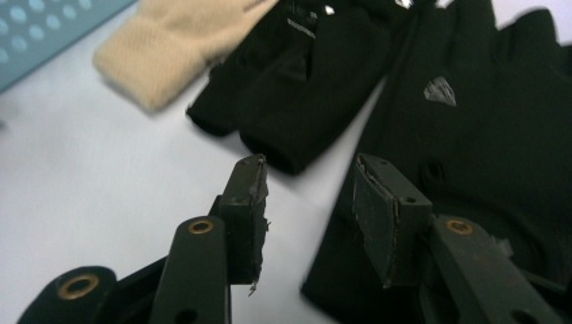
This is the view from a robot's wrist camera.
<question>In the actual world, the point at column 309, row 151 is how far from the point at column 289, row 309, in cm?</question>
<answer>7.9 cm.</answer>
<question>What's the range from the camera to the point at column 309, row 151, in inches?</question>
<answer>6.4 in.</answer>
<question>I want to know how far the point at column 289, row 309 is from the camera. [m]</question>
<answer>0.129 m.</answer>
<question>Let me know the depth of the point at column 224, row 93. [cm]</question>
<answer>18.8 cm.</answer>
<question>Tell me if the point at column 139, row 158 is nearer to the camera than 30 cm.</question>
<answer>Yes.</answer>
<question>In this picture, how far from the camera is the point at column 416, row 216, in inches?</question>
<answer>2.8 in.</answer>
